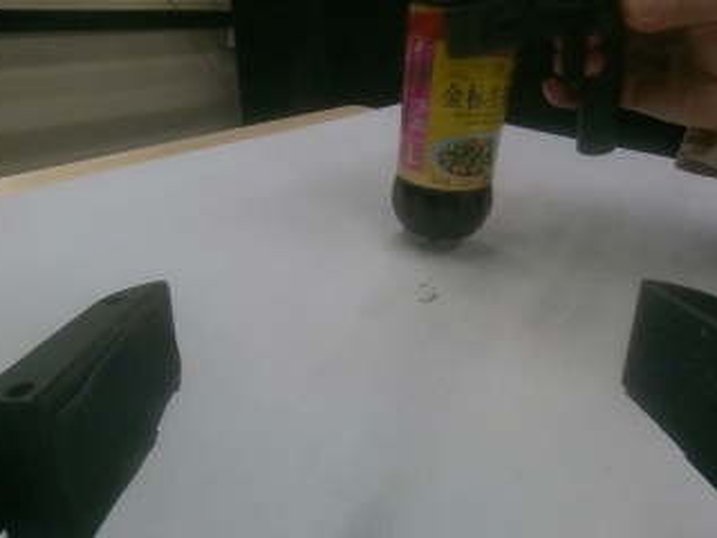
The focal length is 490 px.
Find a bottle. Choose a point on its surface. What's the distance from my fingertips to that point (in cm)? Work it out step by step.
Where the fingertips would meet: pixel (393, 301), depth ≈ 11.4 cm
Bottle: pixel (455, 95), depth ≈ 26.2 cm
Ahead = object depth − fingertip depth = 26.2 − 11.4 = 14.8 cm
Right of the fingertips ≈ 4.7 cm
Down from the fingertips ≈ -10.2 cm
Total distance = √(ahead² + right² + down²) = √(14.8² + 4.7² + (-10.2)²) = 18.6 cm
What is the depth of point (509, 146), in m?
0.562
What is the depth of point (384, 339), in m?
0.247
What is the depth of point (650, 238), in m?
0.370
